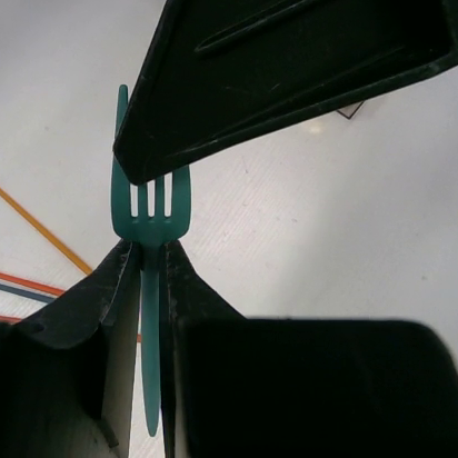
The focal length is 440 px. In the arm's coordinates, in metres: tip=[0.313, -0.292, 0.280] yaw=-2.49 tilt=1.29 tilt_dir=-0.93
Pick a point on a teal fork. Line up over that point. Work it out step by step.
Teal fork: at (158, 229)
Going straight down, the gripper lands at: (151, 247)
Offset right in the picture ≈ 0.002 m
Offset up in the picture ≈ 0.000 m
Picture right, in the arm's axes = (cos(yaw), sin(yaw)) = (cos(-2.49), sin(-2.49)) = (-0.795, -0.606)
Picture up, in the arm's axes = (-sin(yaw), cos(yaw)) = (0.606, -0.795)
Move = offset right · picture right + offset up · picture up = 0.002 · (-0.795, -0.606) + 0.000 · (0.606, -0.795) = (-0.002, -0.001) m
Target = tip + move = (0.313, -0.292) + (-0.002, -0.001) = (0.311, -0.293) m
Distance to move = √((-0.002)² + (-0.001)²) = 0.002 m
Lined up to begin with (within 0.02 m)? 0.002 < 0.02, so yes
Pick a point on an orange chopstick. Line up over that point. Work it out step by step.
Orange chopstick: at (0, 191)
Going straight down, the gripper lands at: (151, 247)
Offset right in the picture ≈ -0.152 m
Offset up in the picture ≈ 0.129 m
Picture right, in the arm's axes = (cos(yaw), sin(yaw)) = (cos(-2.49), sin(-2.49)) = (-0.795, -0.606)
Picture up, in the arm's axes = (-sin(yaw), cos(yaw)) = (0.606, -0.795)
Move = offset right · picture right + offset up · picture up = -0.152 · (-0.795, -0.606) + 0.129 · (0.606, -0.795) = (0.199, -0.010) m
Target = tip + move = (0.313, -0.292) + (0.199, -0.010) = (0.512, -0.302) m
Distance to move = √(0.199² + (-0.010)²) = 0.199 m
Lined up to begin with (within 0.02 m)? 0.199 ≥ 0.02, so no
